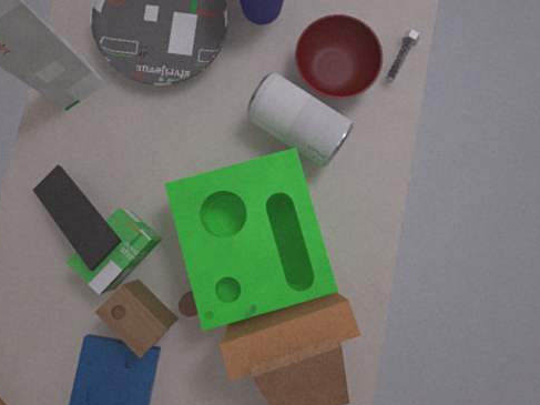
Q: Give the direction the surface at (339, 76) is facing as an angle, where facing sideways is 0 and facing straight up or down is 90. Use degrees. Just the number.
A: 90
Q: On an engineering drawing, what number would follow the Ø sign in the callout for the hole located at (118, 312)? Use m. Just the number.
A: 0.017
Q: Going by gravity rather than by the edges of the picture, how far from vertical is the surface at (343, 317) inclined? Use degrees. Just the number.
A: 90
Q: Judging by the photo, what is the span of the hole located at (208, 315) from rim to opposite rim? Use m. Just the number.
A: 0.010
